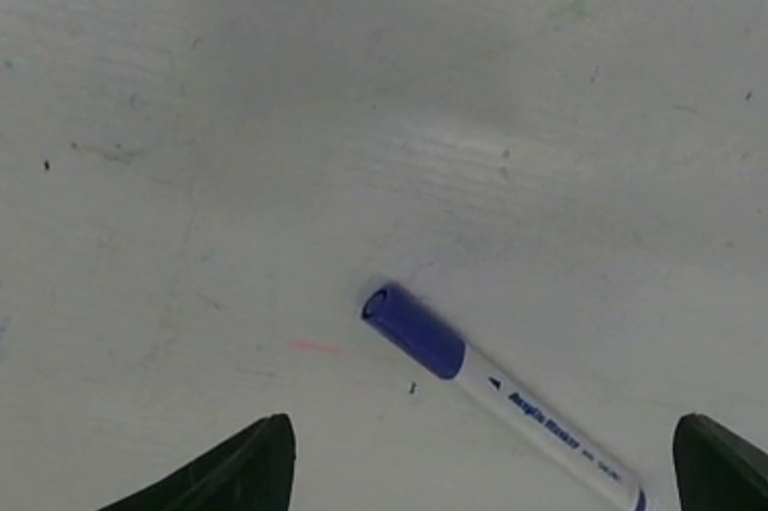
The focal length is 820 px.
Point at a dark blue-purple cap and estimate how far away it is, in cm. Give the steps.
Location: (392, 311)
Opposite edges: (373, 296), (461, 364)
Size in pixels = sqrt((461 - 373)**2 + (364 - 296)**2) = 111 px
Real size ~ 3.2 cm
Distance from the camera = focal length * real size / size in pixels = 820 * 3.2 / 111 = 23.6 cm
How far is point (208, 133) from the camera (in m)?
0.192
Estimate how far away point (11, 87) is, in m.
0.178
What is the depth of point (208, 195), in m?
0.200
